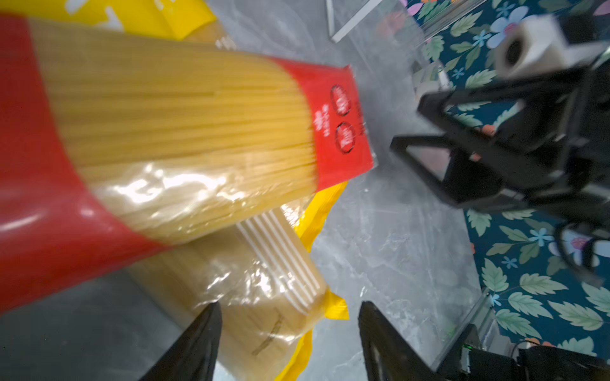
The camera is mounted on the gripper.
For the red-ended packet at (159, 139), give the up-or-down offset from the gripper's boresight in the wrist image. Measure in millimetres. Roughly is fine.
69 mm up
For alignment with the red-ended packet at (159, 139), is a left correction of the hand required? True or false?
true
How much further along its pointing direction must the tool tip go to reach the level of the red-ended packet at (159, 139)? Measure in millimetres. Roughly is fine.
19 mm
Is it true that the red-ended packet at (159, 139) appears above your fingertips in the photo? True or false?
true
